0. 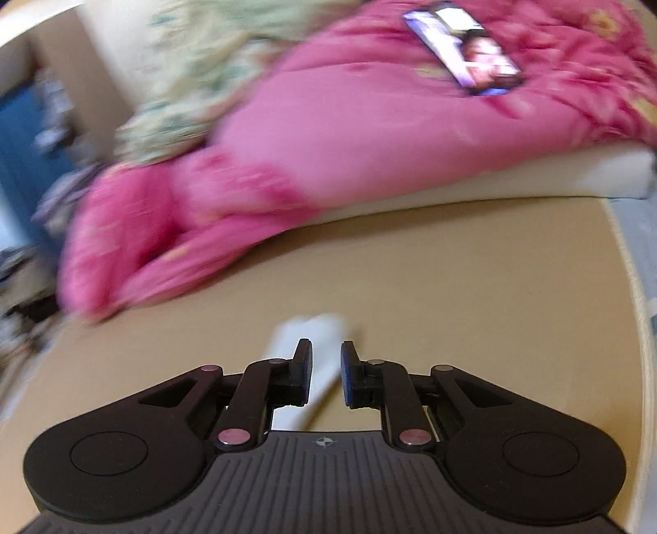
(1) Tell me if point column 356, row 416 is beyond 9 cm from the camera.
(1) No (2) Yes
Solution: 2
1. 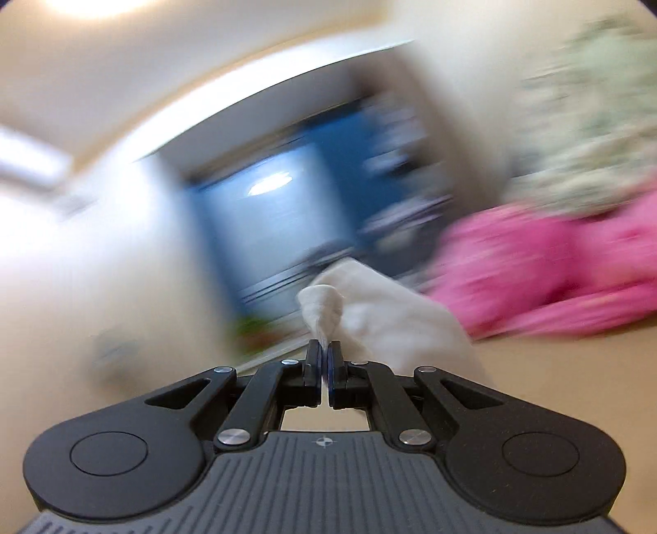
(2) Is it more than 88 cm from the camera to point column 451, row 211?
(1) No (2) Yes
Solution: 2
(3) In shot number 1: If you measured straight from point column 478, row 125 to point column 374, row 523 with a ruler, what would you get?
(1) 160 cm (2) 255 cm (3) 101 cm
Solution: 2
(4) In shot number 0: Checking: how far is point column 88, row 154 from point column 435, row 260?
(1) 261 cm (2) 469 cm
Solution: 1
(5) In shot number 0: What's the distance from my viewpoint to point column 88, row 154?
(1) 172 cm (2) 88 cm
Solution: 1
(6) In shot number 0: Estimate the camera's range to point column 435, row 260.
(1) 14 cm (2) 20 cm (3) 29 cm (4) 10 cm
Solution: 3
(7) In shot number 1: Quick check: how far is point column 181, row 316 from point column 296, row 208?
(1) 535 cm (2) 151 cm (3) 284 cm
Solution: 2
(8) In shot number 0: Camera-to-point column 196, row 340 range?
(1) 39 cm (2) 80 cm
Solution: 1
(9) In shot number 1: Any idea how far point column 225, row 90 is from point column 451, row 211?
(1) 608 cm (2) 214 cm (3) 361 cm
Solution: 2
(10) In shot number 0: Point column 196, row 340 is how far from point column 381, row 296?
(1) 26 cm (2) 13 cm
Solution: 1
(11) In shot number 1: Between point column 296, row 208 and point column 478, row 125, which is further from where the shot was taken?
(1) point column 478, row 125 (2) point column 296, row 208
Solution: 2
